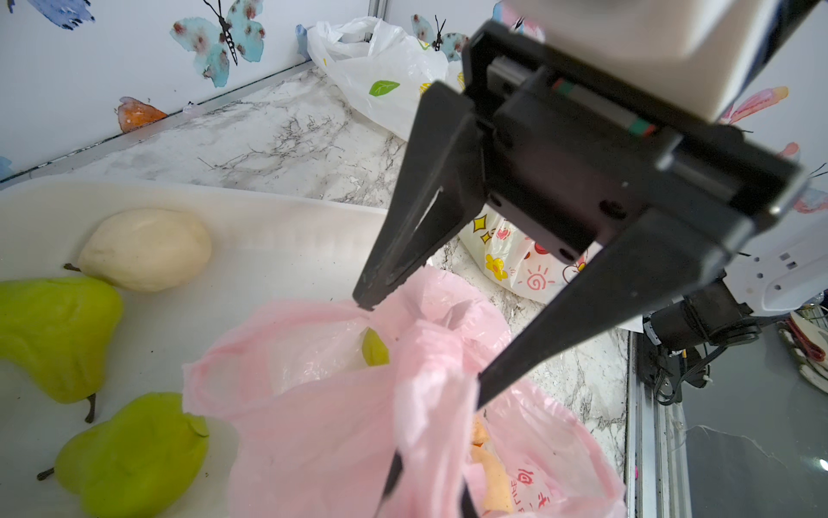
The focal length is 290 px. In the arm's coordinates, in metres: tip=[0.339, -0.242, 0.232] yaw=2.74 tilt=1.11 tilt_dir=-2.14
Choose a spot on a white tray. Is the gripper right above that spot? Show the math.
White tray: at (291, 247)
Spot straight below the gripper: (344, 462)
Gap right in the image ≈ -0.090 m
Gap up in the image ≈ 0.199 m
Image right, in the arm's axes = (cos(yaw), sin(yaw)) = (cos(2.74), sin(2.74)) = (-0.920, 0.391)
Image up, in the arm's axes = (-sin(yaw), cos(yaw)) = (-0.391, -0.920)
Move = gap right × image right + gap up × image up = -0.090 × (-0.920, 0.391) + 0.199 × (-0.391, -0.920) = (0.005, -0.218) m
Goal = tip + move = (0.339, -0.242) + (0.005, -0.218) = (0.344, -0.460) m
Length of the move = √(0.005² + (-0.218)²) = 0.218 m
Lined up (within 0.02 m)? 0.218 ≥ 0.02, so no
